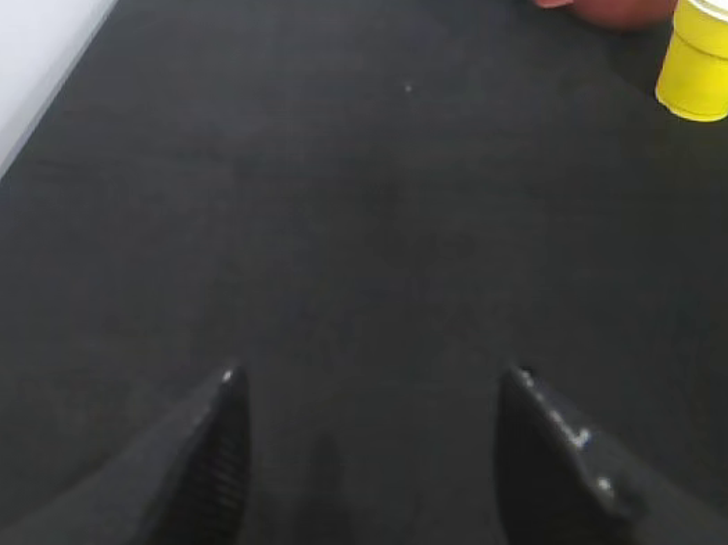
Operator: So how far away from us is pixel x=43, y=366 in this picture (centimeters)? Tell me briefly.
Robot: About 31.2 cm from the camera.
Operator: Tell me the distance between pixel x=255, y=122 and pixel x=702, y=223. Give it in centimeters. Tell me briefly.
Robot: Looks like 26.2 cm.
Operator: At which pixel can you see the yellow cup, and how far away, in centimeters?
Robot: x=725, y=33, 38.2 cm
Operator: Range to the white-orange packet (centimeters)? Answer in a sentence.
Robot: I don't see a white-orange packet.
